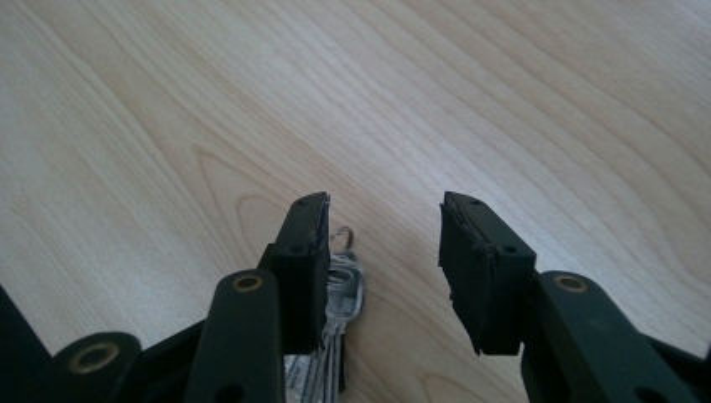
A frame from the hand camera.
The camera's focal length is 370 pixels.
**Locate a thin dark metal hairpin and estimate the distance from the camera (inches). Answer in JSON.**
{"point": null, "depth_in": null}

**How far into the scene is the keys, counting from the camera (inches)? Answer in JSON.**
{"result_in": 5.5}

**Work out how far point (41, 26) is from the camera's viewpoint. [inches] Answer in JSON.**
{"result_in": 7.1}

